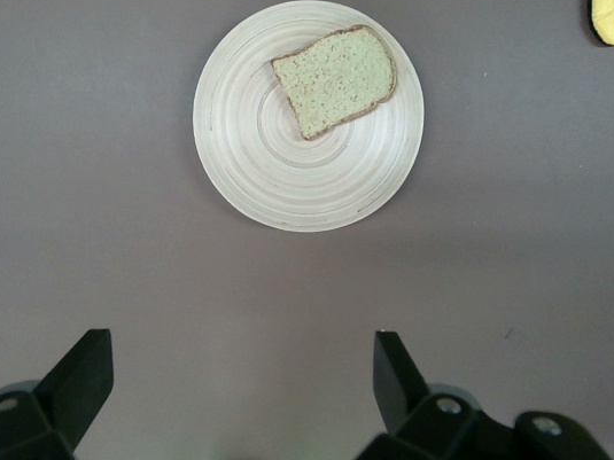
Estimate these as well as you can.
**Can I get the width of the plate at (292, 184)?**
Looks like 30.0 cm.

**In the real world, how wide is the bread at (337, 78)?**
My estimate is 14.0 cm.

